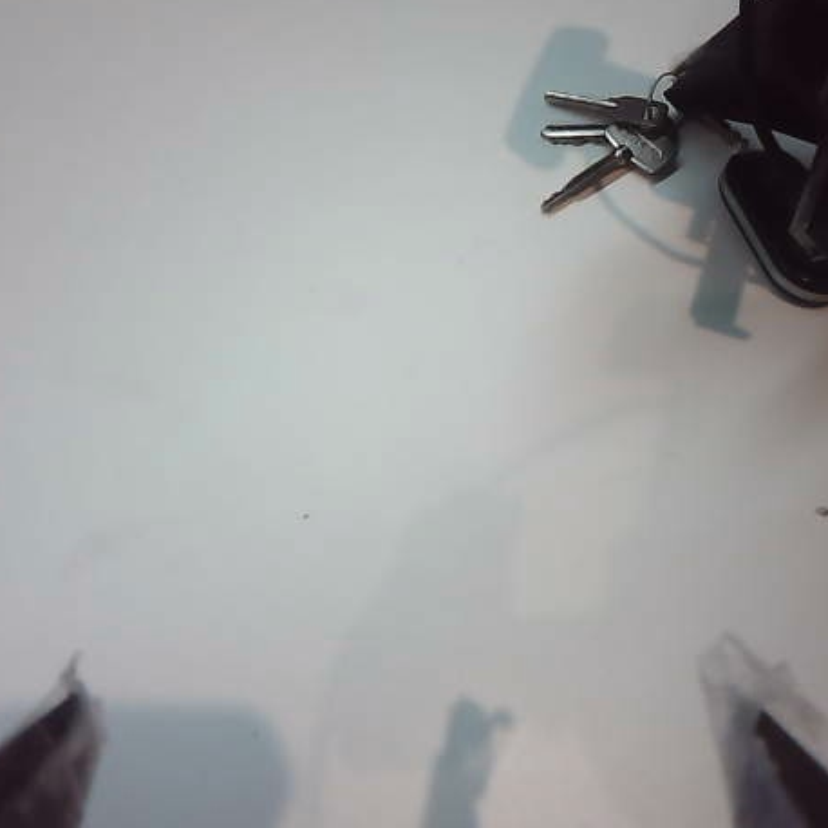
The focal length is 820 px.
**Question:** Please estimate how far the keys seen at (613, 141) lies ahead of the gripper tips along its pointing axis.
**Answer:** Around 26.6 centimeters

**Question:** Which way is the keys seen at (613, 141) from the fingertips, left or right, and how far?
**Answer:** 5.8 centimeters to the right

